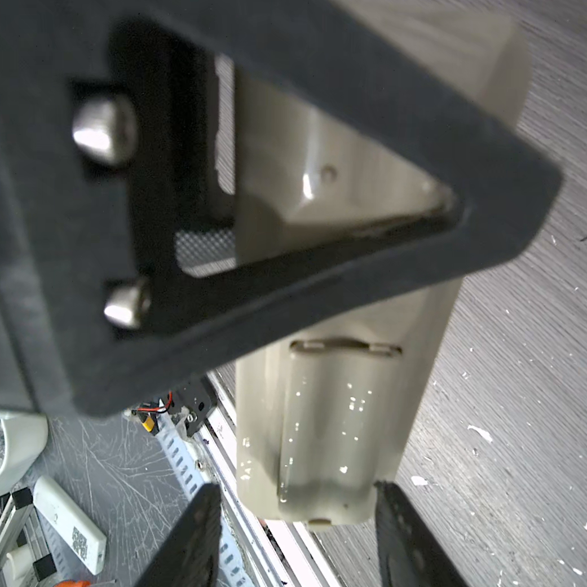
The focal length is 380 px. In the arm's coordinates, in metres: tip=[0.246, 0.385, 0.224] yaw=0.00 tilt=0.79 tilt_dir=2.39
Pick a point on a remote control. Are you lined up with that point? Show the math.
Remote control: at (340, 413)
Spot straight below the gripper: (317, 488)
Offset right in the image ≈ 0.013 m
Offset up in the image ≈ 0.022 m
Image right, in the arm's axes = (cos(yaw), sin(yaw)) = (cos(0.00), sin(0.00)) = (1.000, 0.000)
Image up, in the arm's axes = (-sin(yaw), cos(yaw)) = (0.000, 1.000)
Move = offset right · image right + offset up · image up = 0.013 · (1.000, 0.000) + 0.022 · (0.000, 1.000) = (0.013, 0.022) m
Goal = tip + move = (0.246, 0.385) + (0.013, 0.022) = (0.259, 0.407) m
Distance to move = √(0.013² + 0.022²) = 0.026 m
Lined up (within 0.02 m)? 0.026 ≥ 0.02, so no
